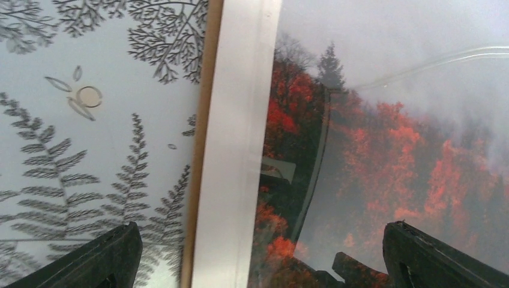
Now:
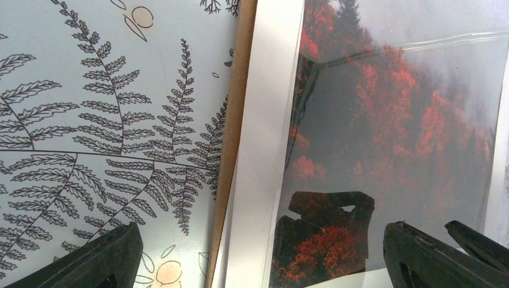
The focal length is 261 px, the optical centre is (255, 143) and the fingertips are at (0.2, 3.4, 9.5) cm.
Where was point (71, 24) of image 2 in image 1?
[10, 114]
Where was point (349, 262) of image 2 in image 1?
out of view
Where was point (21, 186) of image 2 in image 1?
out of view
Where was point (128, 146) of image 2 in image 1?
[73, 228]
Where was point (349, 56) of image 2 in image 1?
[332, 123]
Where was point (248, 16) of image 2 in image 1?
[206, 88]
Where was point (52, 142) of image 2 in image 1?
out of view
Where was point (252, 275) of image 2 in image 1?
out of view
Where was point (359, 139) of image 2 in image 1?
[349, 209]
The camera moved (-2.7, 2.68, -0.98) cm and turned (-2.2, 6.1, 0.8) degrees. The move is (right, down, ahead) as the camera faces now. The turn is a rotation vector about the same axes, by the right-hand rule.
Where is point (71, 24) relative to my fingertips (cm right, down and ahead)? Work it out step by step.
In image 1: (10, 114)
Lens distortion: small
With the camera's turn undone = (10, 114) rotated by (2.2, -6.1, -0.8) degrees = (-50, 104)
Disparity in x = -50 − 71 = -121 px
Pixels from centre = -50 − 255 = -305 px
Depth = (focal length × move right − pixels from centre × move ahead) / disparity = (261 × (-2.7) − (-305) × (-0.98)) / (-121) = (-704.7 − 298.9) / (-121) = -1003.6 / (-121) = 8.3 cm
Right of the camera = (x − centre x) × depth / focal length = (71 − 255) × 8.3 / 261 = -5.9 cm
Down from the camera = (y − centre y) × depth / focal length = (24 − 143) × 8.3 / 261 = -3.8 cm
From the fingertips = (right, down, depth) − fingertips = (-5.9, -3.8, 8.3) − (0.2, 3.4, 9.5) = (-6.1, -7.2, -1.2) cm
Between the fingers? no
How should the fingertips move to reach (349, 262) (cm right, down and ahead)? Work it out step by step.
In image 1: out of view, so can't triangulate
Estimated depth ≈ 16.0 cm
Right of the camera = (x − centre x) × depth / focal length = (349 − 255) × 16.0 / 261 = 5.8 cm
Down from the camera = (y − centre y) × depth / focal length = (262 − 143) × 16.0 / 261 = 7.3 cm
From the fingertips = (right, down, depth) − fingertips = (5.8, 7.3, 16.0) − (0.2, 3.4, 9.5) = (5.6, 3.9, 6.5) cm
Between the fingers? no
